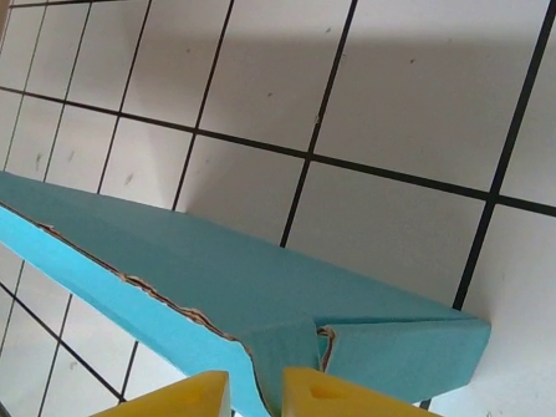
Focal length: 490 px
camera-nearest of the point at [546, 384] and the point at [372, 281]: the point at [546, 384]
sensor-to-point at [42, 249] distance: 18.6 cm
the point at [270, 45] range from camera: 30.9 cm
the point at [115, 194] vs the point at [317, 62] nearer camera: the point at [317, 62]
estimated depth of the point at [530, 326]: 20.1 cm
